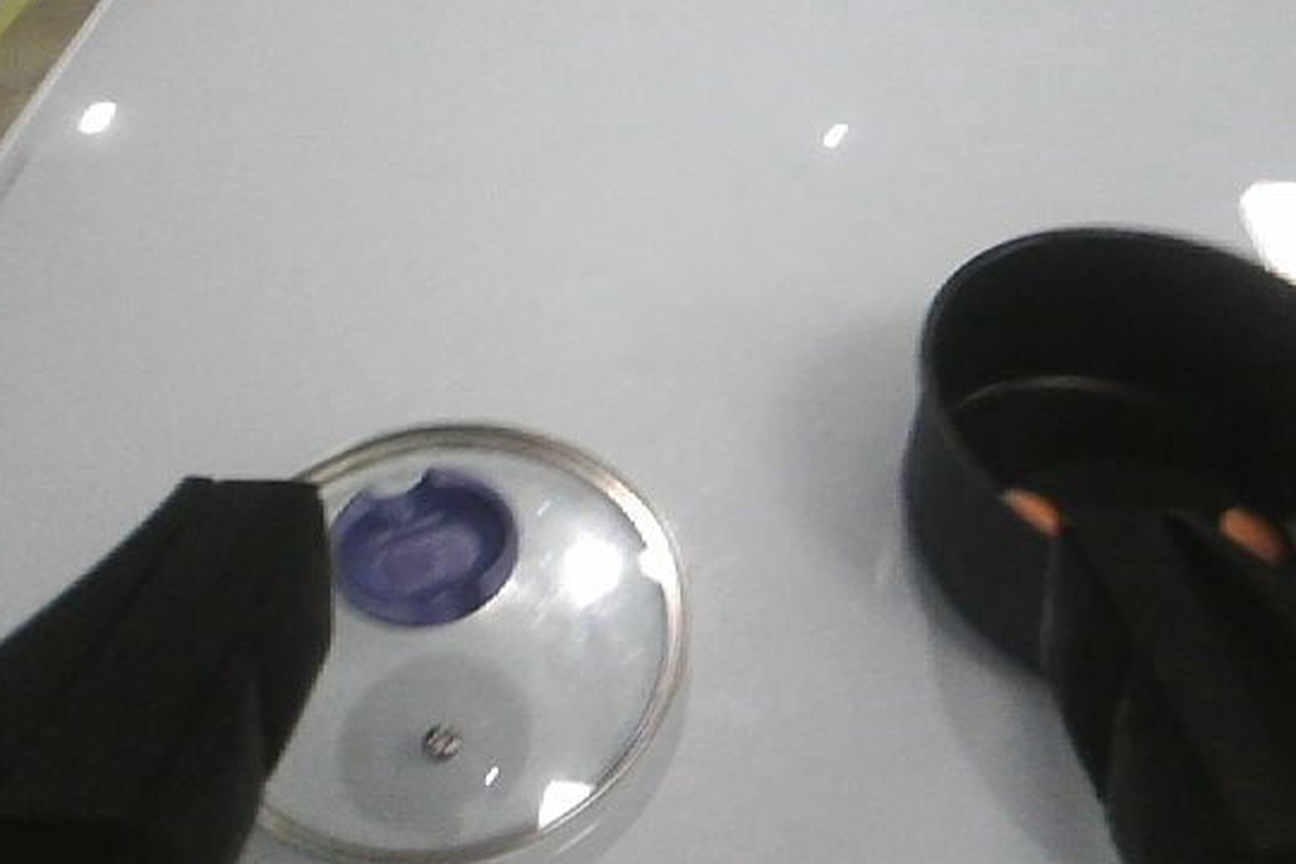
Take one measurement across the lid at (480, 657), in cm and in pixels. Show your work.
Actual size ≈ 16.2 cm
Opposite edges: (456, 862), (508, 432)
Apparent size = √((508 − 456)² + (862 − 432)²) = 433 px
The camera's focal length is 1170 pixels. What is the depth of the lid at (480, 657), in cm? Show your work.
Distance from the camera = focal length × actual size ÷ apparent size = 1170 × 16.2 ÷ 433 = 43.8 cm
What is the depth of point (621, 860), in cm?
36.1
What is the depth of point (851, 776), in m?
0.381
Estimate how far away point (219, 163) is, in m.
0.579
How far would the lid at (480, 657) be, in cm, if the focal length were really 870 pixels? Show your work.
Distance from the camera = focal length × actual size ÷ apparent size = 870 × 16.2 ÷ 433 = 32.5 cm
